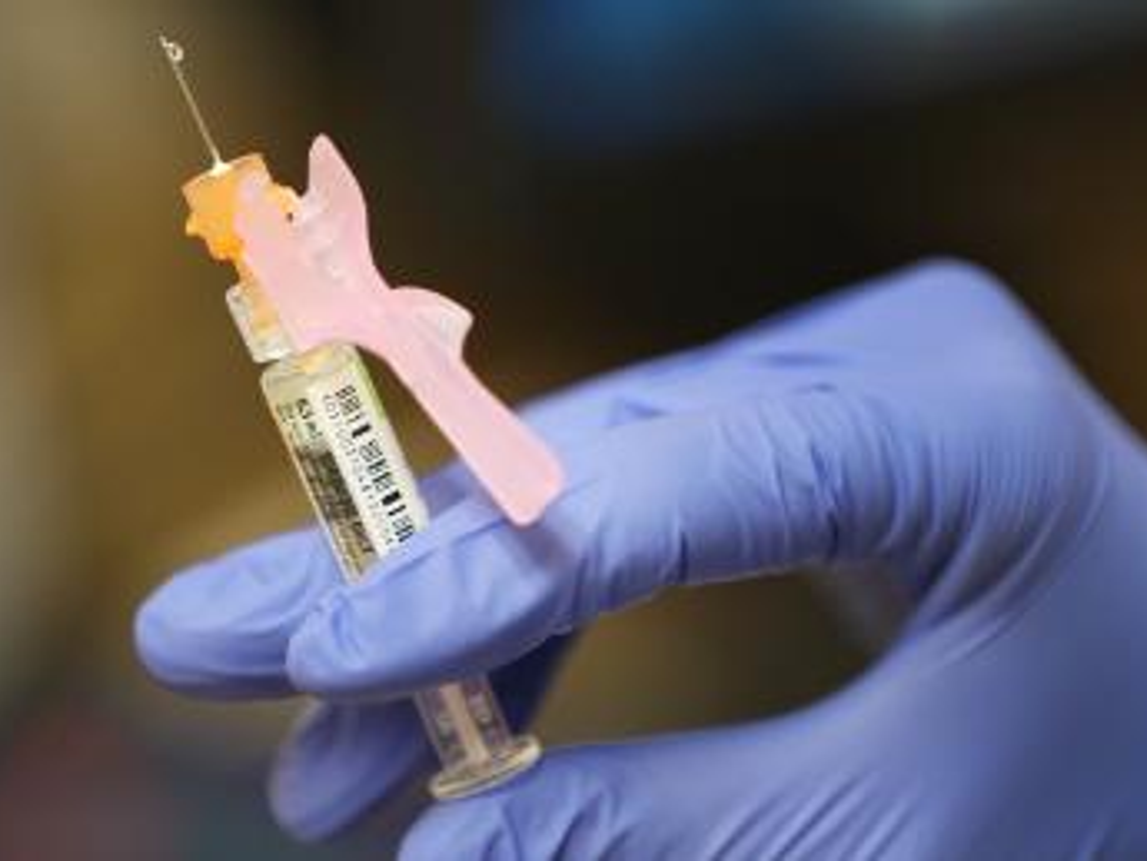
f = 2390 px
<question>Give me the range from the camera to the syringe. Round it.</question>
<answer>31 cm.</answer>
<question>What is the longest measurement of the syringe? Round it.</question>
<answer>10 cm.</answer>
